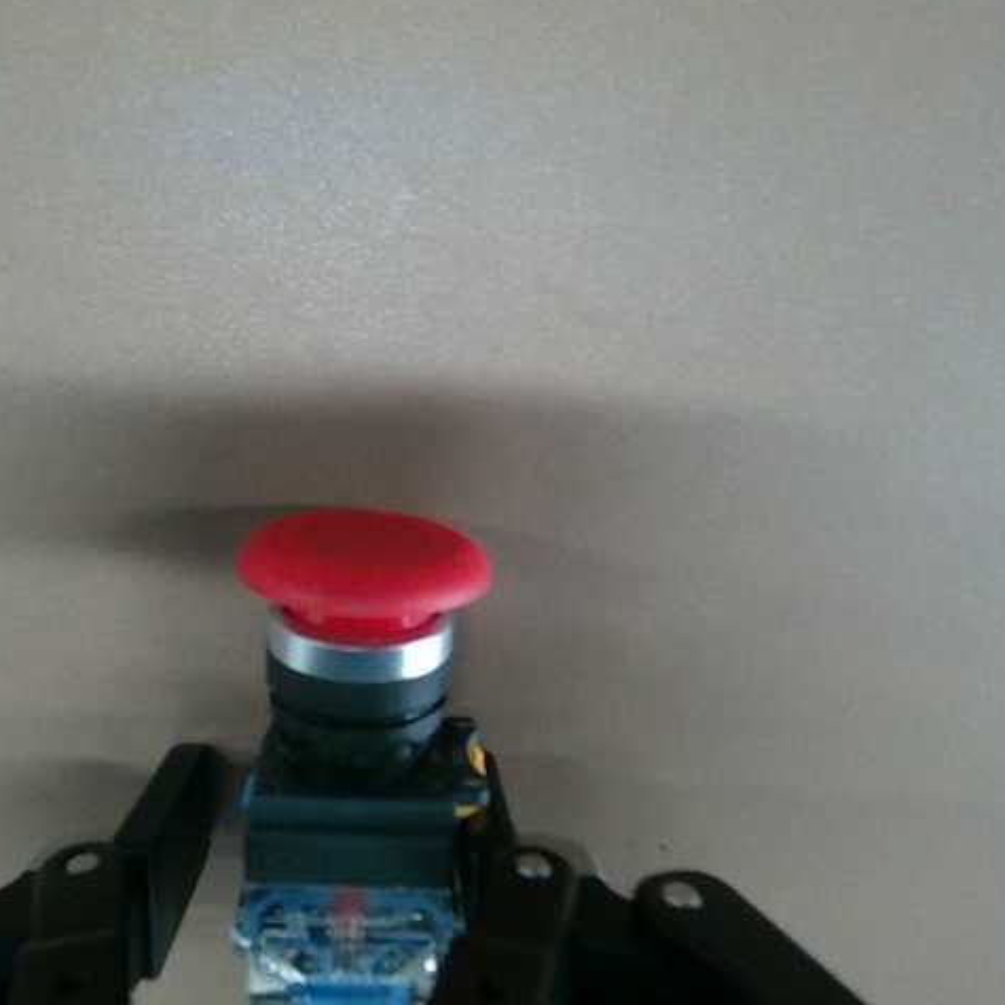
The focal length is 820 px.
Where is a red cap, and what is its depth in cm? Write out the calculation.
Location: (358, 576)
Edges: (242, 577), (489, 577)
Size in the image = 489 - 242 = 247 px
Actual size ≈ 3.7 cm
Depth = focal length × actual size / size in the image = 820 × 3.7 / 247 = 12.3 cm
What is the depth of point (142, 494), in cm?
14.2
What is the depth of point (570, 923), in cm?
10.5
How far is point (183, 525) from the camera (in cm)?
14.3
